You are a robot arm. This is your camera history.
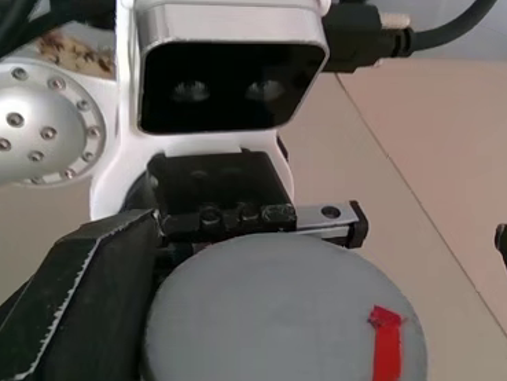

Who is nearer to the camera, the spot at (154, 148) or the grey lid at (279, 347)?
the grey lid at (279, 347)
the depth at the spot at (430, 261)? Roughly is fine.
~426 millimetres
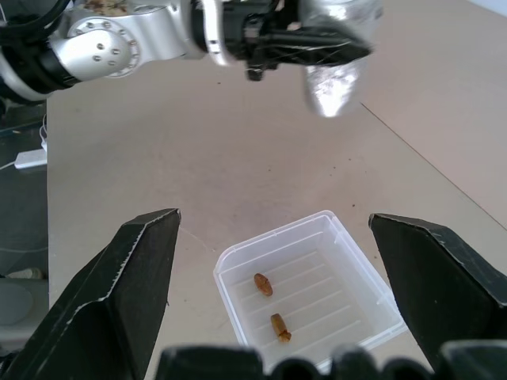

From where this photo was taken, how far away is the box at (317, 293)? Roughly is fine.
~265 millimetres
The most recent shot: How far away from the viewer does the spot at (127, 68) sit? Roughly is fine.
~261 millimetres
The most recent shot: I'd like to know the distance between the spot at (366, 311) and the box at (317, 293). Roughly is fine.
~40 millimetres
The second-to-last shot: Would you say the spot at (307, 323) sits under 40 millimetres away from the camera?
no
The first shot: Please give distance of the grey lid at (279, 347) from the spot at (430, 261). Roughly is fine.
~369 millimetres
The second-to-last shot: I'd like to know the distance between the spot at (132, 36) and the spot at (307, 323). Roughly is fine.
~73 millimetres
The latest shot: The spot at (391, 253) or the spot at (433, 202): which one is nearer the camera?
the spot at (391, 253)
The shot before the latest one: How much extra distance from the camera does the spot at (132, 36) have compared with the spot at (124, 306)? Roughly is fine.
~40 millimetres
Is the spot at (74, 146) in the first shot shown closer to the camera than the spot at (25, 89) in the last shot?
yes
